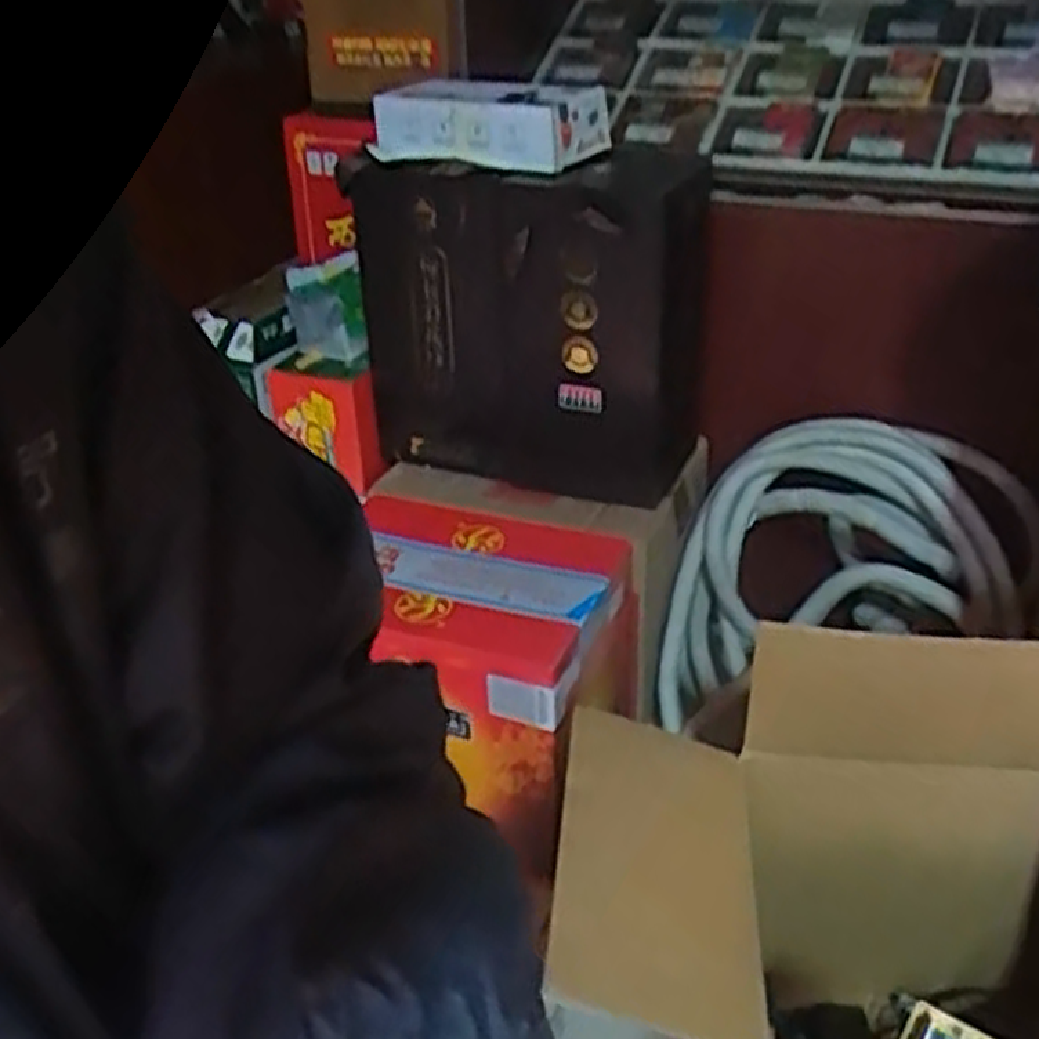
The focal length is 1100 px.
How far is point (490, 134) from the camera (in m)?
1.167
